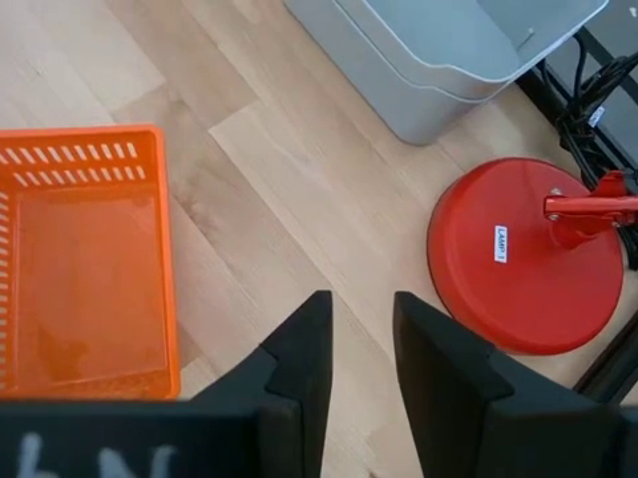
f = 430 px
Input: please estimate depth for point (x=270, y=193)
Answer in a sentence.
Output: The estimated depth of point (x=270, y=193) from the camera is 31.2cm.
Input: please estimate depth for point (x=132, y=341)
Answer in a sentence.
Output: The estimated depth of point (x=132, y=341) from the camera is 26.9cm.
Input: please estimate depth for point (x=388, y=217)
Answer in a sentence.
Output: The estimated depth of point (x=388, y=217) from the camera is 32.4cm.
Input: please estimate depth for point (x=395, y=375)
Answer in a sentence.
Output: The estimated depth of point (x=395, y=375) from the camera is 29.3cm.
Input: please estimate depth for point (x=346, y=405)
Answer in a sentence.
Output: The estimated depth of point (x=346, y=405) from the camera is 28.3cm.
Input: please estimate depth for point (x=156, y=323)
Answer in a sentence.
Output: The estimated depth of point (x=156, y=323) from the camera is 27.5cm.
